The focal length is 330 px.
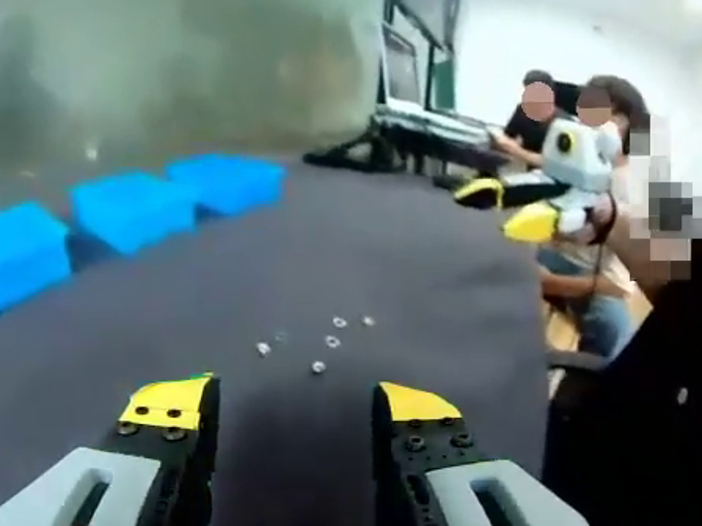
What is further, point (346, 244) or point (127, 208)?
point (346, 244)

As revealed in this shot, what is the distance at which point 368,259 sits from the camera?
0.368 metres

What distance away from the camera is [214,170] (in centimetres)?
50.2

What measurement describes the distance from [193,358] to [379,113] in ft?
2.433

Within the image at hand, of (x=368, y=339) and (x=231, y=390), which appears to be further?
(x=368, y=339)

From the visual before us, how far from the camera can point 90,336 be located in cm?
19.1

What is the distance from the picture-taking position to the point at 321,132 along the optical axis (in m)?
1.105

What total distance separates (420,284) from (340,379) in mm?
153

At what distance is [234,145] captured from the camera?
2.520 ft

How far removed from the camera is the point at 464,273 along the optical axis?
0.363m

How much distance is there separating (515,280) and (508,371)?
16.6cm

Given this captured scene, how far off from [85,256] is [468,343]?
0.398 meters

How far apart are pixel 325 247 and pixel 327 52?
0.905 metres

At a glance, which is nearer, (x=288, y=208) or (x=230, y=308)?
(x=230, y=308)

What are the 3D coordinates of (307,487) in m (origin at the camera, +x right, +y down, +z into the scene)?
(-0.017, 0.112, 0.138)

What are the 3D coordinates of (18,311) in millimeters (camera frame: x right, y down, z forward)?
(-293, 51, 183)

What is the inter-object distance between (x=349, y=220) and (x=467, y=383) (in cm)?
30.5

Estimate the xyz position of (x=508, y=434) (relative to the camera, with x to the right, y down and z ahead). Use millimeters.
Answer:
(104, 109, 176)

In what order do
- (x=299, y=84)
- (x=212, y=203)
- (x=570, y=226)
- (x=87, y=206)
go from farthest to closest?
(x=299, y=84), (x=212, y=203), (x=87, y=206), (x=570, y=226)

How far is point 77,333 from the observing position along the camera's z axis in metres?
0.190

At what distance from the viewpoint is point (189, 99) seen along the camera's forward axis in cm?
59.3

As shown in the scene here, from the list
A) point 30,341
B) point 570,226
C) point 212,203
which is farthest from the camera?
point 212,203

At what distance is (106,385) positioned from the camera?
0.160 meters
